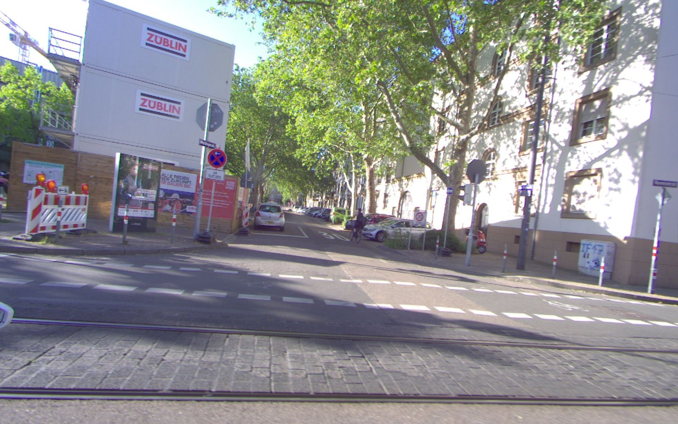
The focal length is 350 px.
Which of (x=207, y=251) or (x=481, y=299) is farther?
(x=207, y=251)

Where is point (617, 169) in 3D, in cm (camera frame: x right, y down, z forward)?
(1076, -195, 1352)

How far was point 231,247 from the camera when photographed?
11516 millimetres

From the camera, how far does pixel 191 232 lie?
13.8m

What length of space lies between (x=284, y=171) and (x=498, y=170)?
53.8 meters

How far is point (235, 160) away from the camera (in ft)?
224

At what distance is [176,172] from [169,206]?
1.43m

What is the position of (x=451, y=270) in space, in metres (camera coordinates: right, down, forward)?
(3.83, 1.62, 11.97)

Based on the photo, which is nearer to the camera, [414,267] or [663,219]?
[414,267]

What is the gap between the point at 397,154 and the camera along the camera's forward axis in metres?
32.8

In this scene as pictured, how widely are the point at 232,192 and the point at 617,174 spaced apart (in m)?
15.7

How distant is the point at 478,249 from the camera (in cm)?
1688

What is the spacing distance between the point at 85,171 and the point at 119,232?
498cm

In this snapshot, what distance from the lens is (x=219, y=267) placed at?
25.8 ft

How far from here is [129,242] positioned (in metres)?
9.16

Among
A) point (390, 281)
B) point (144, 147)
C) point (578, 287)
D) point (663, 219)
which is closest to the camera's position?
point (390, 281)

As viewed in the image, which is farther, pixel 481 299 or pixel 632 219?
pixel 632 219

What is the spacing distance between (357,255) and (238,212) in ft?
26.0

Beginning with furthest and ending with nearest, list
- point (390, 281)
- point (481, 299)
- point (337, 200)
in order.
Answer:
point (337, 200) > point (390, 281) > point (481, 299)

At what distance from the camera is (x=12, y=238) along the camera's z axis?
26.1ft

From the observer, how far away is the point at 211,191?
15.5 meters

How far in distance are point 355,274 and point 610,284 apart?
977 centimetres

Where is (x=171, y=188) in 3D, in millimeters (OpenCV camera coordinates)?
(-7271, -1375, 14971)
